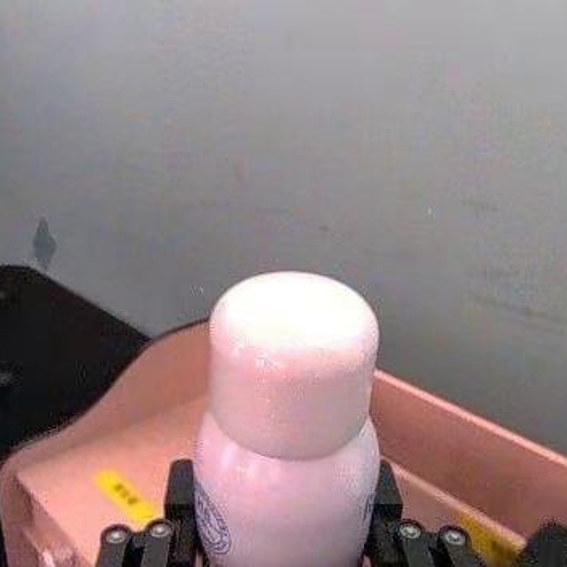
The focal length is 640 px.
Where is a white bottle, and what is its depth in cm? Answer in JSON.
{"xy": [289, 451], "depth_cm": 11.9}
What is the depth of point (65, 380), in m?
0.629
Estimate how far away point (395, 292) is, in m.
0.468
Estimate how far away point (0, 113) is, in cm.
90.1
